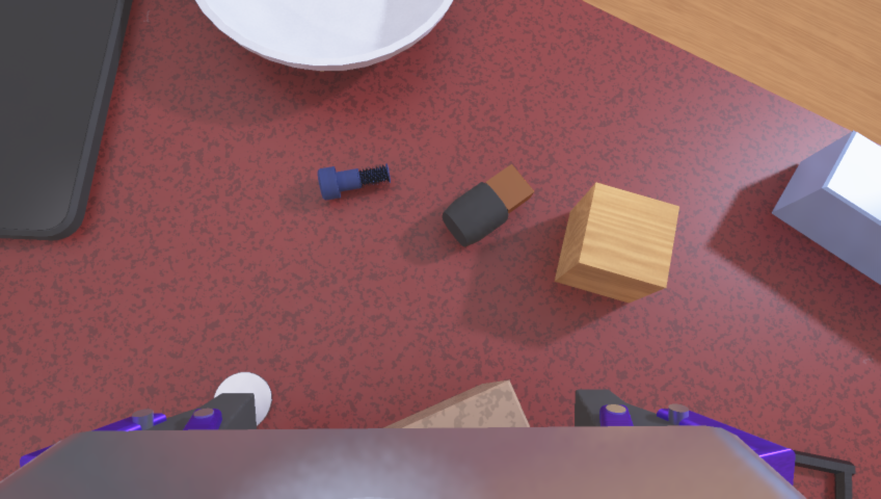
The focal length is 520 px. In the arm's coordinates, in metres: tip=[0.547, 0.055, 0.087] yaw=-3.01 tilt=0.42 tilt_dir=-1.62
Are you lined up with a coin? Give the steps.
Coin: pixel (249, 385)
Going straight down, the gripper lands at: (413, 414)
Offset right in the image: about -0.058 m
Offset up in the image: about 0.010 m
Image right, in the arm's axes = (cos(yaw), sin(yaw)) = (cos(-3.01), sin(-3.01)) = (-0.991, -0.131)
Image up, in the arm's axes = (-sin(yaw), cos(yaw)) = (0.131, -0.991)
Move = offset right * image right + offset up * image up = -0.058 * (-0.991, -0.131) + 0.010 * (0.131, -0.991) = (0.059, -0.002) m
Target = tip + move = (0.547, 0.055) + (0.059, -0.002) = (0.606, 0.053) m
Distance to move = sqrt(0.059^2 + (-0.002)^2) = 0.059 m
Lined up (within 0.02 m)? 0.059 >= 0.02, so no
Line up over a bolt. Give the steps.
Bolt: pixel (349, 180)
Going straight down, the gripper lands at: (413, 414)
Offset right in the image: about -0.025 m
Offset up in the image: about 0.086 m
Image right, in the arm's axes = (cos(yaw), sin(yaw)) = (cos(-3.01), sin(-3.01)) = (-0.991, -0.131)
Image up, in the arm's axes = (-sin(yaw), cos(yaw)) = (0.131, -0.991)
Move = offset right * image right + offset up * image up = -0.025 * (-0.991, -0.131) + 0.086 * (0.131, -0.991) = (0.036, -0.082) m
Target = tip + move = (0.547, 0.055) + (0.036, -0.082) = (0.583, -0.027) m
Distance to move = sqrt(0.036^2 + (-0.082)^2) = 0.090 m
Lined up already (within 0.02 m)? 0.090 >= 0.02, so no
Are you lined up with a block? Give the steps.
Block: pixel (618, 244)
Going straight down, the gripper lands at: (413, 414)
Offset right in the image: about 0.069 m
Offset up in the image: about 0.055 m
Image right, in the arm's axes = (cos(yaw), sin(yaw)) = (cos(-3.01), sin(-3.01)) = (-0.991, -0.131)
Image up, in the arm's axes = (-sin(yaw), cos(yaw)) = (0.131, -0.991)
Move = offset right * image right + offset up * image up = 0.069 * (-0.991, -0.131) + 0.055 * (0.131, -0.991) = (-0.061, -0.064) m
Target = tip + move = (0.547, 0.055) + (-0.061, -0.064) = (0.486, -0.009) m
Distance to move = sqrt((-0.061)^2 + (-0.064)^2) = 0.088 m
Lined up (within 0.02 m)? 0.088 >= 0.02, so no
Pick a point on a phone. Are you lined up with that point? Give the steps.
Phone: pixel (54, 108)
Going straight down, the gripper lands at: (413, 414)
Offset right in the image: about -0.140 m
Offset up in the image: about 0.114 m
Image right, in the arm's axes = (cos(yaw), sin(yaw)) = (cos(-3.01), sin(-3.01)) = (-0.991, -0.131)
Image up, in the arm's axes = (-sin(yaw), cos(yaw)) = (0.131, -0.991)
Move = offset right * image right + offset up * image up = -0.140 * (-0.991, -0.131) + 0.114 * (0.131, -0.991) = (0.154, -0.095) m
Target = tip + move = (0.547, 0.055) + (0.154, -0.095) = (0.701, -0.040) m
Distance to move = sqrt(0.154^2 + (-0.095)^2) = 0.181 m
Lined up (within 0.02 m)? 0.181 >= 0.02, so no
